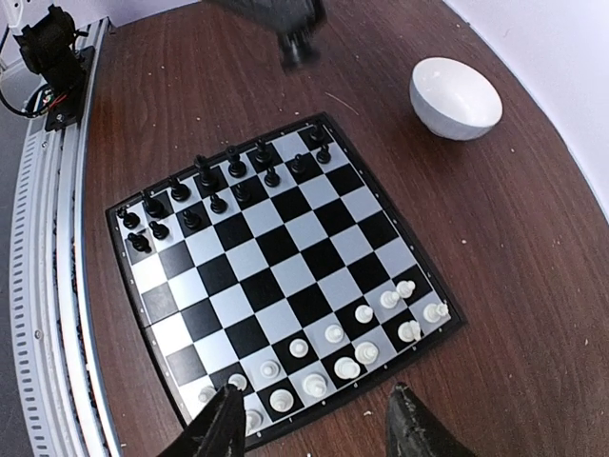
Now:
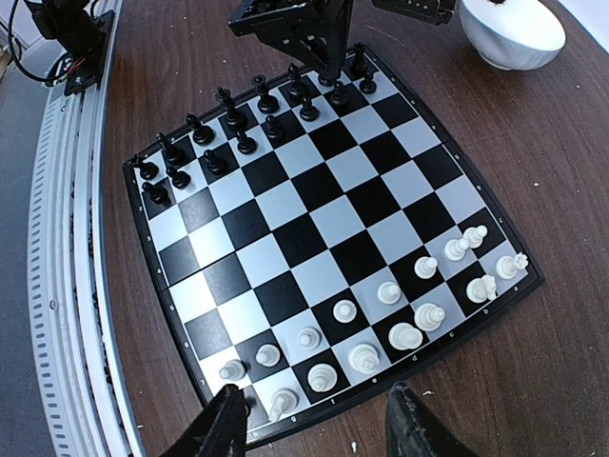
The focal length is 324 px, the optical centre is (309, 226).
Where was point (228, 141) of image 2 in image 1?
[202, 200]
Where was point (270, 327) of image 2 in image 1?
[238, 360]
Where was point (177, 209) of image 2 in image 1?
[157, 258]
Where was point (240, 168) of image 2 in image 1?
[212, 225]
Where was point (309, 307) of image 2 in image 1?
[270, 345]
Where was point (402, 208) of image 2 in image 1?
[346, 265]
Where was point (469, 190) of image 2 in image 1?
[403, 250]
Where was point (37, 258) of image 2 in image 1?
[20, 289]
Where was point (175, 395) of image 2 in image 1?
[156, 417]
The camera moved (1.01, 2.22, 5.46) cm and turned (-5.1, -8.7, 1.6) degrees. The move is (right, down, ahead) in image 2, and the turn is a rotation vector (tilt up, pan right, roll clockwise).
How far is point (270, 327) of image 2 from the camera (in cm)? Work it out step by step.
Match in image 1: (238, 360)
Lens distortion: too large to triangulate
Depth by eye ≈ 22.2 cm
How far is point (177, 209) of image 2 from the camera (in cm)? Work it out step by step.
Match in image 1: (157, 258)
Lens distortion: too large to triangulate
Depth by eye ≈ 26.0 cm
